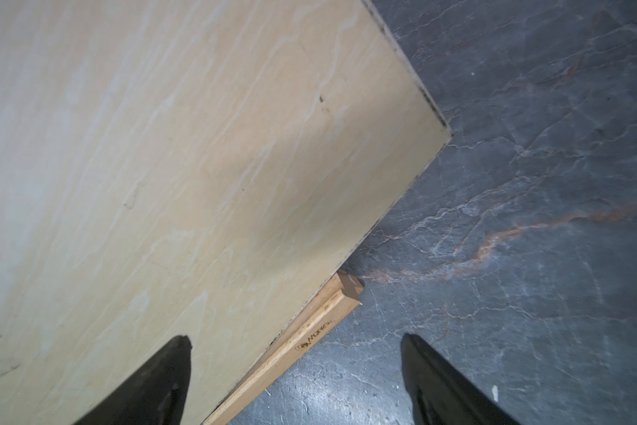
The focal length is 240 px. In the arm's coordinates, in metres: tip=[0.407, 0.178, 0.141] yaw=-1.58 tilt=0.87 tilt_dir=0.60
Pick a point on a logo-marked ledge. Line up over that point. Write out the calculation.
Logo-marked ledge: pixel (334, 305)
Spot straight below the gripper: (385, 306)
Offset right in the picture ≈ -0.018 m
Offset up in the picture ≈ 0.006 m
Picture right, in the arm's axes = (cos(yaw), sin(yaw)) = (cos(-1.58), sin(-1.58)) = (-0.009, -1.000)
Picture up, in the arm's axes = (-sin(yaw), cos(yaw)) = (1.000, -0.009)
Move = offset right × picture right + offset up × picture up = -0.018 × (-0.009, -1.000) + 0.006 × (1.000, -0.009) = (0.006, 0.018) m
Target = tip + move = (0.407, 0.178) + (0.006, 0.018) = (0.413, 0.196) m
Length of the move = √(0.006² + 0.018²) = 0.019 m
Lined up to begin with (within 0.02 m)? 0.019 < 0.02, so yes
